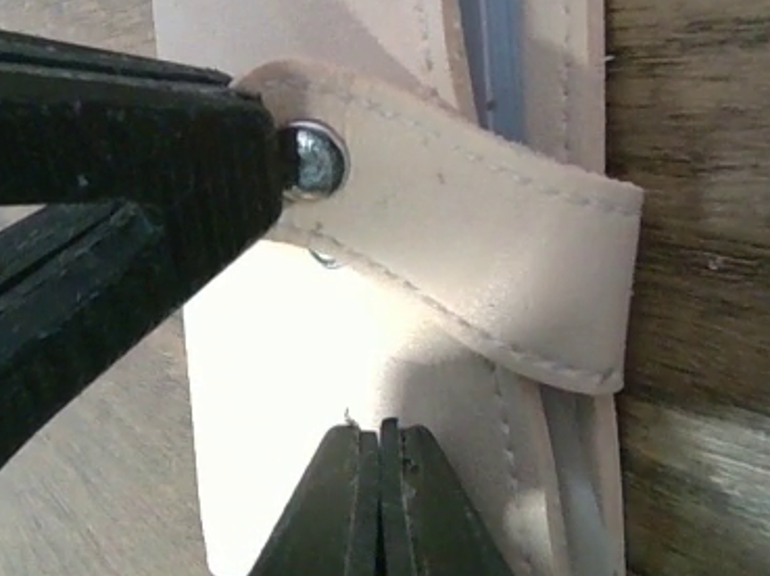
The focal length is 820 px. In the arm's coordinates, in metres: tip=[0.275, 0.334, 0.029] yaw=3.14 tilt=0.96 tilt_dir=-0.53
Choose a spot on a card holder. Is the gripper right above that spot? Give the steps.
Card holder: at (468, 318)
Spot straight below the gripper: (485, 443)
Offset right in the picture ≈ 0.015 m (measured in the arm's xy plane; from this camera angle, the point appears left of the landing spot)
Offset up in the picture ≈ 0.020 m
Picture right, in the arm's axes = (cos(yaw), sin(yaw)) = (cos(3.14), sin(3.14)) = (-1.000, 0.002)
Picture up, in the arm's axes = (-sin(yaw), cos(yaw)) = (-0.002, -1.000)
Move = offset right × picture right + offset up × picture up = 0.015 × (-1.000, 0.002) + 0.020 × (-0.002, -1.000) = (-0.015, -0.020) m
New position = tip + move = (0.275, 0.334) + (-0.015, -0.020) = (0.260, 0.314) m
Distance to move = √((-0.015)² + (-0.020)²) = 0.025 m
Lined up (within 0.02 m)? 0.025 ≥ 0.02, so no
